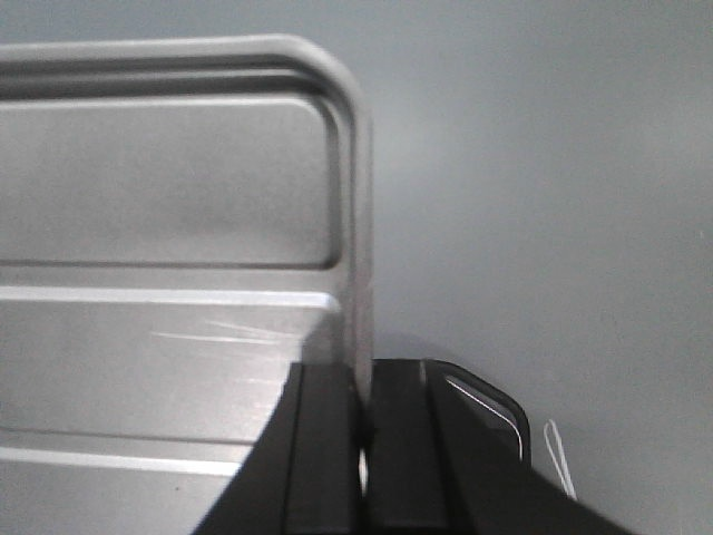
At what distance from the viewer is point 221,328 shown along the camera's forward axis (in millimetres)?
141

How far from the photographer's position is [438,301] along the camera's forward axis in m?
1.05

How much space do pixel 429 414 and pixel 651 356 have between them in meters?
1.02

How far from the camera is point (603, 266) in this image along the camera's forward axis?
1013 mm

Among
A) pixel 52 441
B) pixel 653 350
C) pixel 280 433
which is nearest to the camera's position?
pixel 280 433

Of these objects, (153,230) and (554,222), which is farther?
(554,222)

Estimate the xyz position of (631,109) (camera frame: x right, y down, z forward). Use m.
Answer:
(0.489, -0.249, 0.990)

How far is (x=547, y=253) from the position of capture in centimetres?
99.2

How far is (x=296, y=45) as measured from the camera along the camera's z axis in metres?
0.11

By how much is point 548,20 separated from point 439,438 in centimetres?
114.2

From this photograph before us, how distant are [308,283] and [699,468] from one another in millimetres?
1131

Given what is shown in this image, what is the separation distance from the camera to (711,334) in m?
0.67

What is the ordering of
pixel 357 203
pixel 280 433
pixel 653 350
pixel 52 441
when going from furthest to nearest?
pixel 653 350
pixel 52 441
pixel 357 203
pixel 280 433

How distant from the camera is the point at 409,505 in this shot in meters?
0.08

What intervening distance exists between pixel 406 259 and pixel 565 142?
363 mm

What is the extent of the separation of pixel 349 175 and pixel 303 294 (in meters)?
0.03

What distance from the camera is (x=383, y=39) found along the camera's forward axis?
1.15 metres

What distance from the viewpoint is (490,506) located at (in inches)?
2.71

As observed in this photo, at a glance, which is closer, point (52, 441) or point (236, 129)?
point (236, 129)

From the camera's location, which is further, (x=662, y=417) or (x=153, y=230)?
(x=662, y=417)

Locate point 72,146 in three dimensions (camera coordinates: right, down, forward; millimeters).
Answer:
(-66, -24, 130)

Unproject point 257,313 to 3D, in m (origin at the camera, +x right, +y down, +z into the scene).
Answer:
(-0.024, 0.016, 0.137)

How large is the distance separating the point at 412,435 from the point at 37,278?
0.347 ft
